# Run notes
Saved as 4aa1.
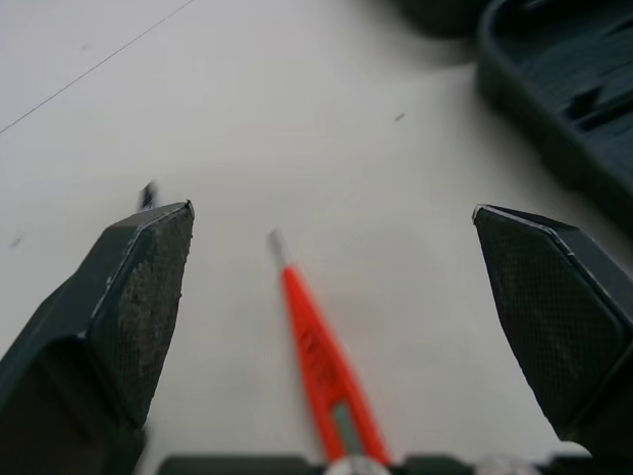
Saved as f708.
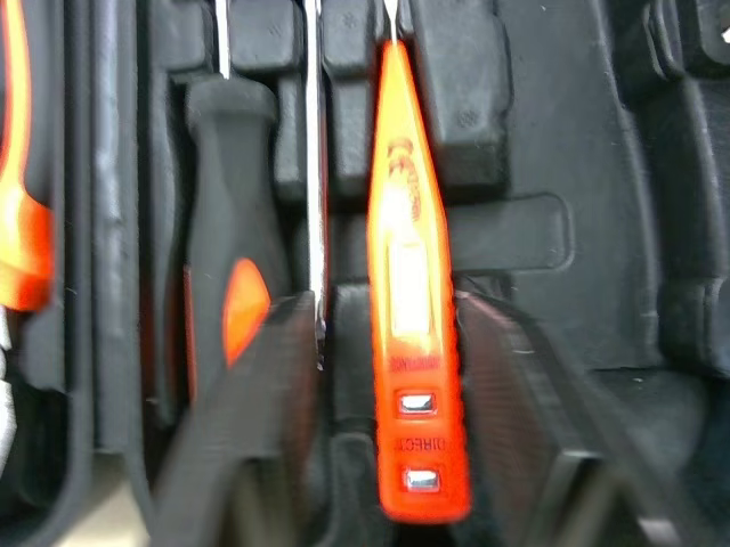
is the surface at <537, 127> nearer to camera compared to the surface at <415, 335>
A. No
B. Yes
A
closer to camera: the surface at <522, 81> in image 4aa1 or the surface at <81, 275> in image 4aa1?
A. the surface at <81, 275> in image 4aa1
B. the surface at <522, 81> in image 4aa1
A
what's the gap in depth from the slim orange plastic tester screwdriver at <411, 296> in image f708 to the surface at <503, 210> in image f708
0.02 metres
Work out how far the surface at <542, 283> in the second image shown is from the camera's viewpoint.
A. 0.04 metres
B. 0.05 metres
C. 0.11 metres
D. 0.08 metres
C
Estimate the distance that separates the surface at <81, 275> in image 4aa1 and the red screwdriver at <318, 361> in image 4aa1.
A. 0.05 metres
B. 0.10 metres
B
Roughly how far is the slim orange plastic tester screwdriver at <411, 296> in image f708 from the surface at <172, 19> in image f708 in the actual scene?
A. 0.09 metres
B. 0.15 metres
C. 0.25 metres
A
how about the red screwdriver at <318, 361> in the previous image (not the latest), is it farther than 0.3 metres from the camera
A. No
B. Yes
A
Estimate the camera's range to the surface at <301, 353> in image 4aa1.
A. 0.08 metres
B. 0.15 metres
B
